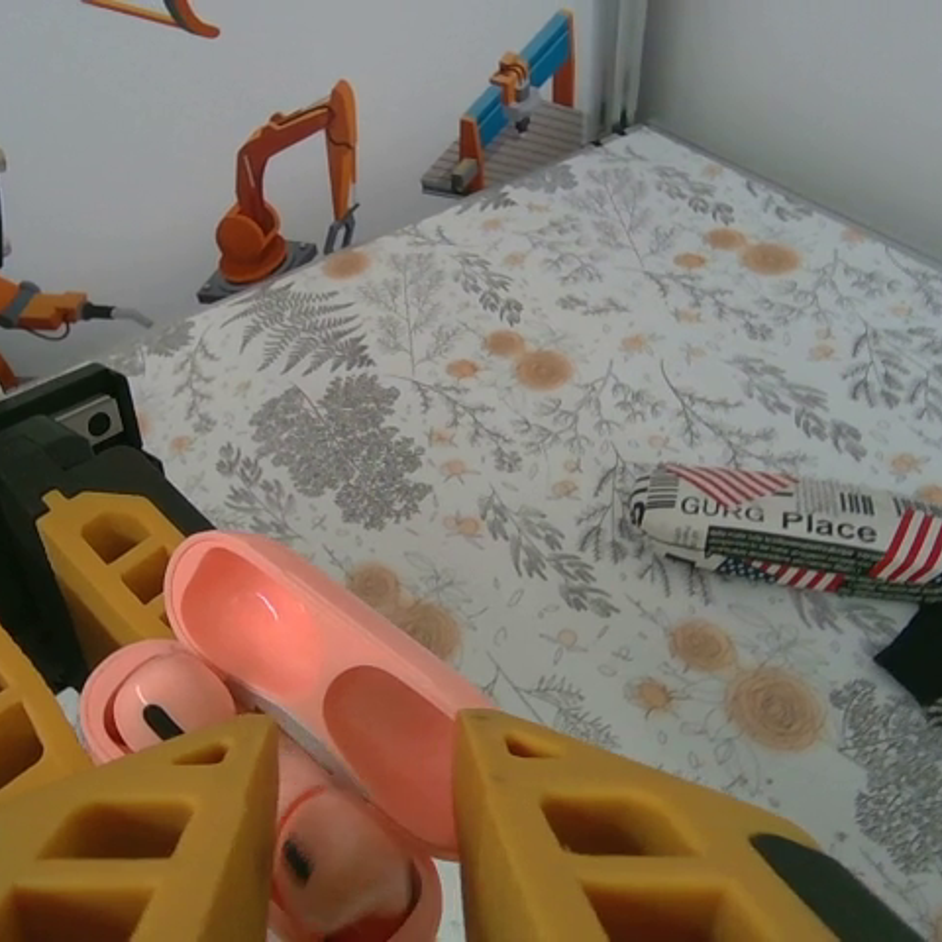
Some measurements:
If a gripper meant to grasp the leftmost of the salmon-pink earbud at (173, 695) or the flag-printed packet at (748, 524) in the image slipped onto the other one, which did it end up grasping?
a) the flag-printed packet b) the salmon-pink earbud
a
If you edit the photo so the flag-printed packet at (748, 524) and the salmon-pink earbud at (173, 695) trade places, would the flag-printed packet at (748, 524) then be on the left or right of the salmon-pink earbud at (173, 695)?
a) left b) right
a
